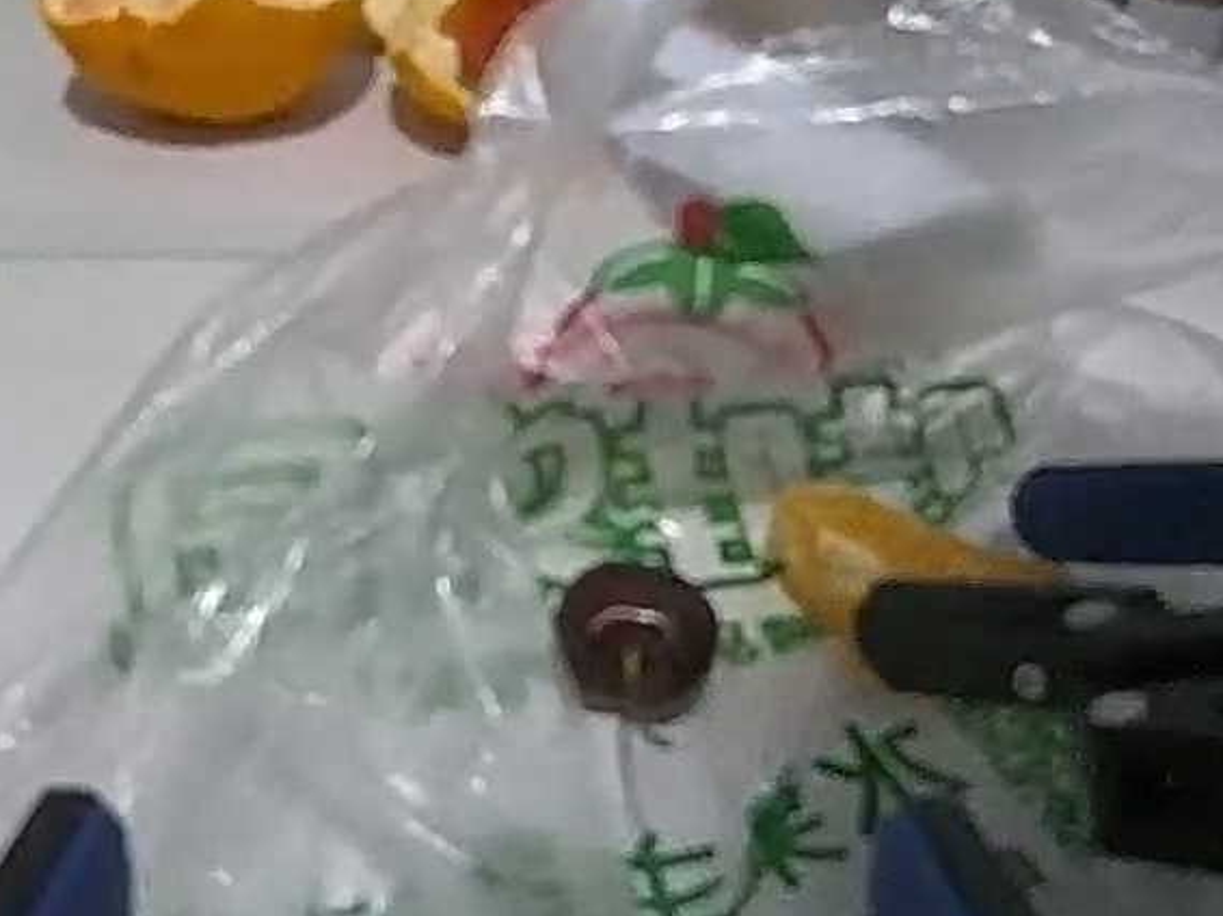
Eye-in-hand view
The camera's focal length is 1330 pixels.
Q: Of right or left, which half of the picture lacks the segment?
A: left
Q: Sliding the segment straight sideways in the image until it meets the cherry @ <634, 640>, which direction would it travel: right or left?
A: left
